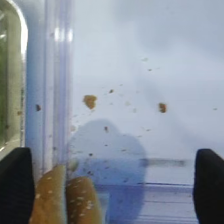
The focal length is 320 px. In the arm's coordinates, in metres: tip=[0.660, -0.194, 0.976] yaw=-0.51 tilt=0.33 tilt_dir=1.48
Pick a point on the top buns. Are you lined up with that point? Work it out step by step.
Top buns: pixel (63, 210)
Spot straight below the gripper: (137, 109)
Offset right in the picture ~ -0.040 m
Offset up in the picture ~ -0.051 m
Picture right, in the arm's axes = (cos(yaw), sin(yaw)) = (cos(-0.51), sin(-0.51)) = (0.873, -0.488)
Picture up, in the arm's axes = (-sin(yaw), cos(yaw)) = (0.488, 0.873)
Move = offset right * picture right + offset up * picture up = -0.040 * (0.873, -0.488) + (-0.051) * (0.488, 0.873) = (-0.060, -0.025) m
Goal = tip + move = (0.660, -0.194) + (-0.060, -0.025) = (0.600, -0.219) m
Length of the move = sqrt((-0.060)**2 + (-0.025)**2) = 0.065 m
Lined up (within 0.02 m)? 0.065 >= 0.02, so no
